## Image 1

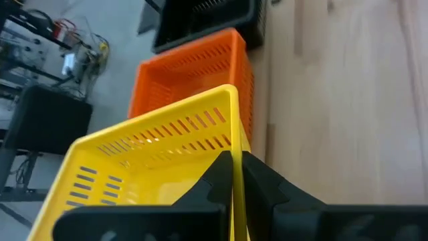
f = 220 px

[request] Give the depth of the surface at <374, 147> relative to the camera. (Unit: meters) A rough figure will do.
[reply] 0.23
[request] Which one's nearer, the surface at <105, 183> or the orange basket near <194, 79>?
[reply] surface at <105, 183>
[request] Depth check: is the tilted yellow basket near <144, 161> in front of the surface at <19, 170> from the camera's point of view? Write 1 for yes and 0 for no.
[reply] 1
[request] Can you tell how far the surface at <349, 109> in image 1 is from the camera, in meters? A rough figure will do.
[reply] 0.25
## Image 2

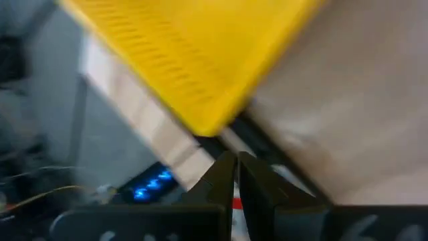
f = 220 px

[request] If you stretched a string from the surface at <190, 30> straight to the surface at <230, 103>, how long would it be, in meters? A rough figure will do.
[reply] 0.13
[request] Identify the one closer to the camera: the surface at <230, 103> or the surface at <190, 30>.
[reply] surface at <230, 103>
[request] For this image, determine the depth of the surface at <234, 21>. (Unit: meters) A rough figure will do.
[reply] 0.21
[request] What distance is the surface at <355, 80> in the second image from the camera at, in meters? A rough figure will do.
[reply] 0.18
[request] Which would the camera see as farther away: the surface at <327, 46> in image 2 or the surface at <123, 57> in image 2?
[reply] surface at <327, 46> in image 2
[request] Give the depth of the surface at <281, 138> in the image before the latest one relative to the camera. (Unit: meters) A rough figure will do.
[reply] 0.29
